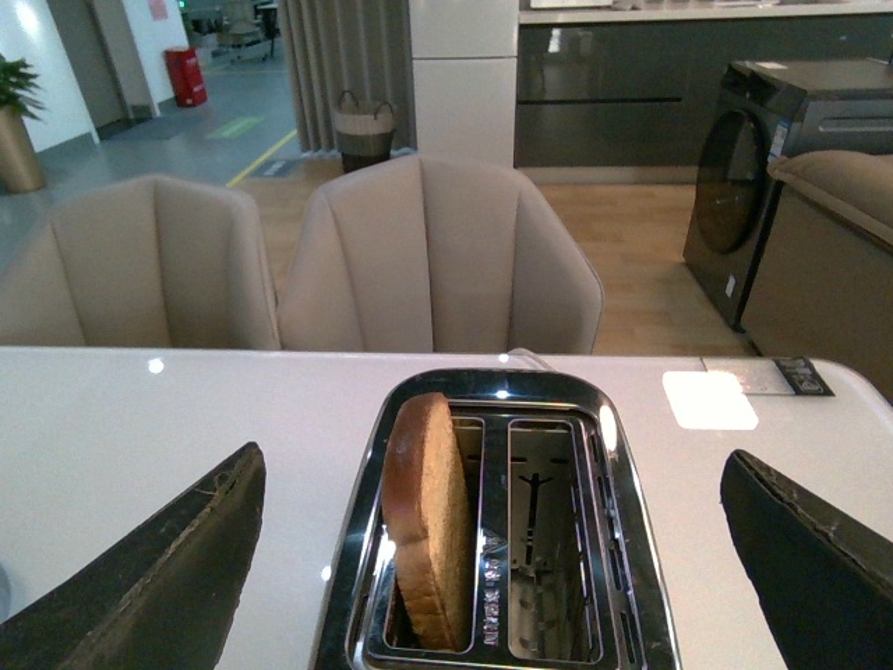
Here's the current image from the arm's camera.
(1) How far does the hand need to go straight ahead to be even with the bread? Report lengths in centimeters.
Solution: 11.1 cm
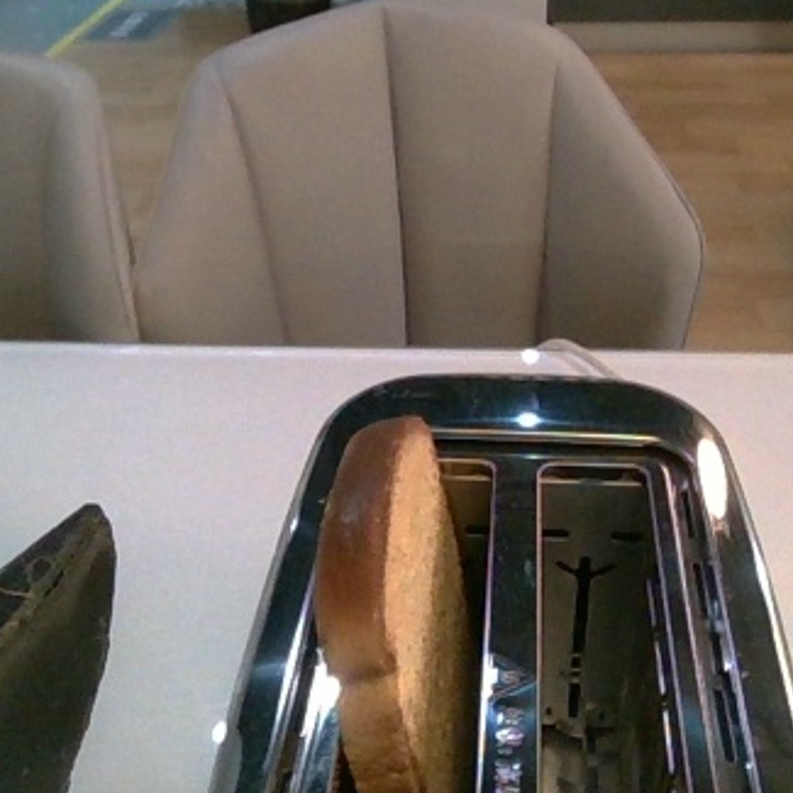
(2) How far does the hand need to go straight ahead to be even with the bread? Report lengths in centimeters.
Solution: 10.3 cm
